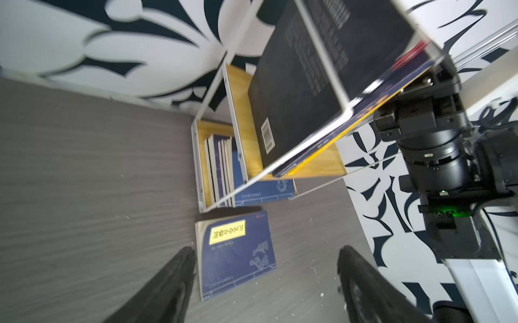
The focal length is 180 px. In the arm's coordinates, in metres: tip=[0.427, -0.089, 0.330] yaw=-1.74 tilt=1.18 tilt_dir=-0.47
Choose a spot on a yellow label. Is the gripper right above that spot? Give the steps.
Yellow label: pixel (228, 232)
Going straight down, the gripper lands at: (153, 281)
Error right in the picture ≈ 0.115 m
Error up in the picture ≈ 0.083 m
Picture right, in the arm's axes = (cos(yaw), sin(yaw)) = (cos(-1.74), sin(-1.74)) = (-0.168, -0.986)
Picture up, in the arm's axes = (-sin(yaw), cos(yaw)) = (0.986, -0.168)
Move = error right × picture right + error up × picture up = 0.115 × (-0.168, -0.986) + 0.083 × (0.986, -0.168) = (0.063, -0.127) m
New position = tip + move = (0.427, -0.089) + (0.063, -0.127) = (0.490, -0.216) m
Distance to move = √(0.063² + (-0.127)²) = 0.142 m
Lined up (within 0.02 m)? 0.142 ≥ 0.02, so no
